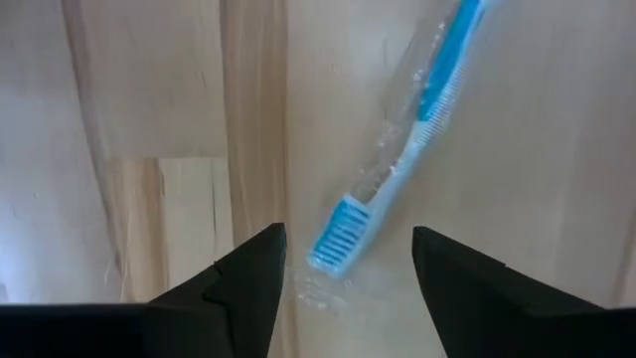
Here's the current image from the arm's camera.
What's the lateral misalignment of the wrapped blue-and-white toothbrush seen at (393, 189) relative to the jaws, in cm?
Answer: Just about 1.6 centimeters right.
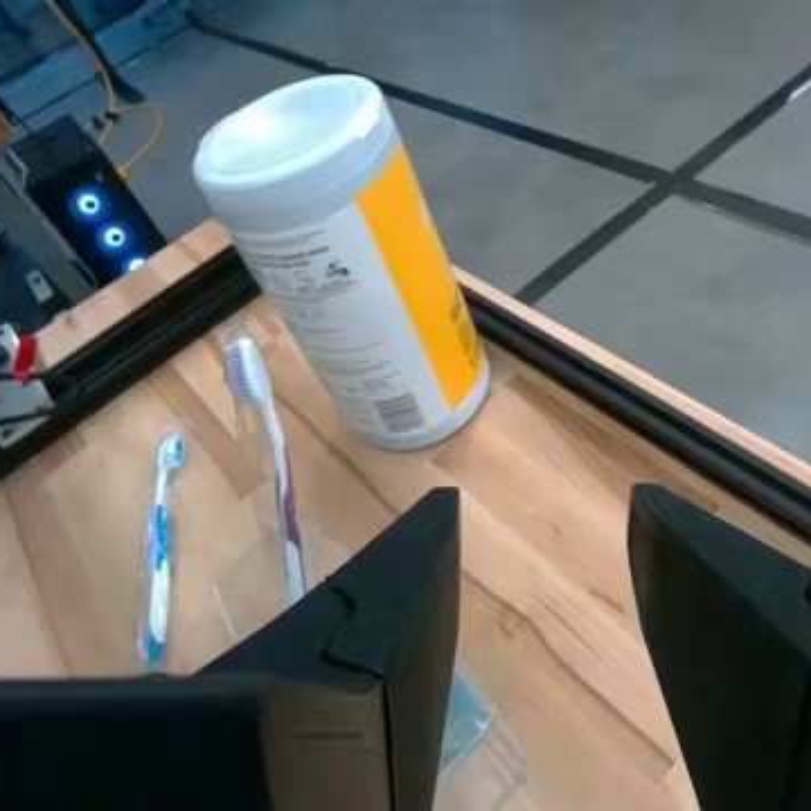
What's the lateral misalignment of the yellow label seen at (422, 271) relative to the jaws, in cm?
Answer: Just about 4.8 centimeters left.
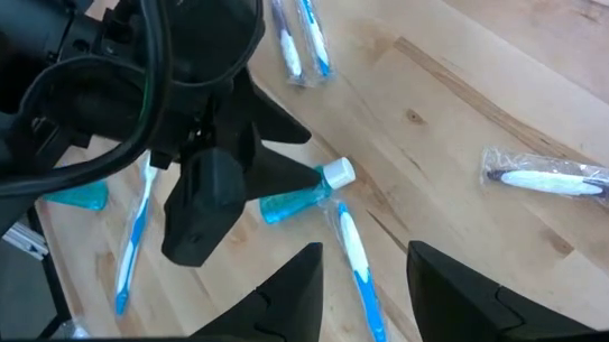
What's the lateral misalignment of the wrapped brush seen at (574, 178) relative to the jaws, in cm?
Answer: Just about 15.0 centimeters right.
